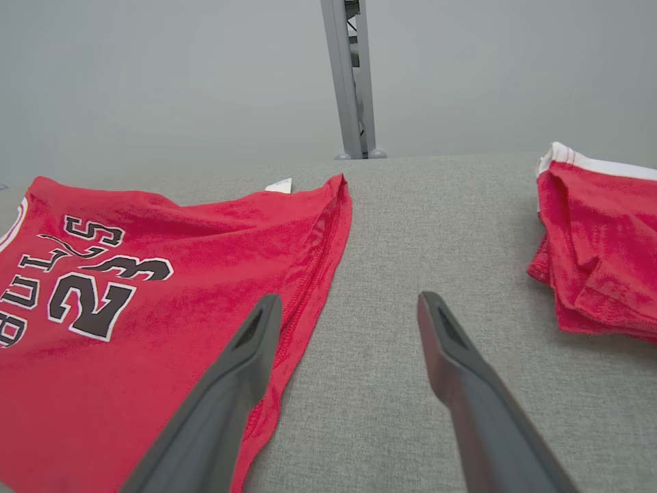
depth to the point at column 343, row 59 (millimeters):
586
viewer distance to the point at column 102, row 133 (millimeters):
756
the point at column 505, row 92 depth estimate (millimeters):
564
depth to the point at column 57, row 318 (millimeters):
255
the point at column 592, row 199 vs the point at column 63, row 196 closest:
point at column 592, row 199
